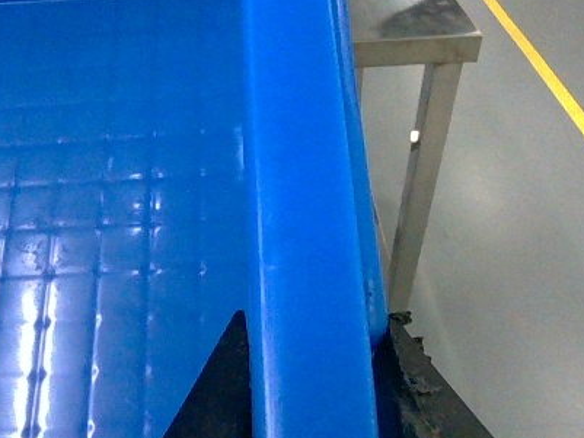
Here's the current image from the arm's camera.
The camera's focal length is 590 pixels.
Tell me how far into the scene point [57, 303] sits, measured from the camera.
~0.237 m

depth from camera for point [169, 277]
~0.241 m

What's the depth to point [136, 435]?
~0.217 m

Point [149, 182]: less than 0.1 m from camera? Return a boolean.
false

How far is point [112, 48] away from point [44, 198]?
~0.083 m

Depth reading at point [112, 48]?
~0.280 m

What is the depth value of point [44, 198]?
~0.255 m

